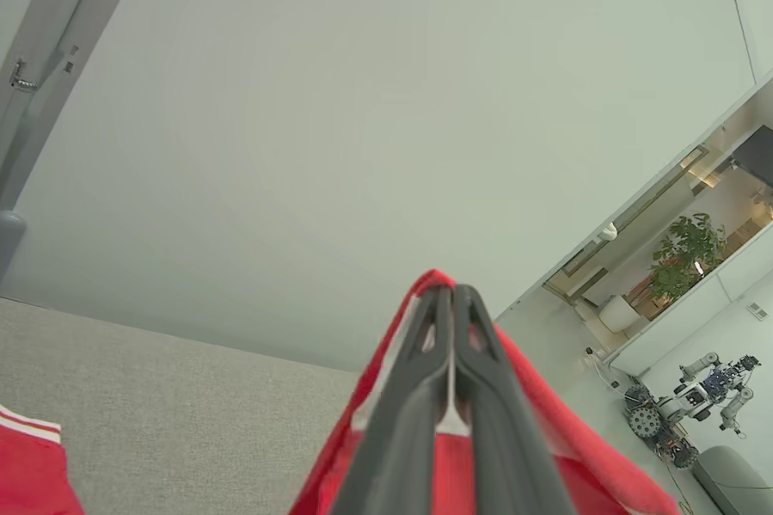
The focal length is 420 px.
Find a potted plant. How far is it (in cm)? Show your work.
Pixel: (694, 244)
Edges: (649, 290), (713, 226)
Size in the image = √((713 - 649)² + (290 - 226)²) = 91 px
Actual size ≈ 78.9 cm
Distance = focal length · actual size / size in the image = 420 · 78.9 / 91 = 364.2 cm
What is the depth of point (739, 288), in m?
3.105
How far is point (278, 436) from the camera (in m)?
0.430
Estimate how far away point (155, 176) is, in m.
0.569
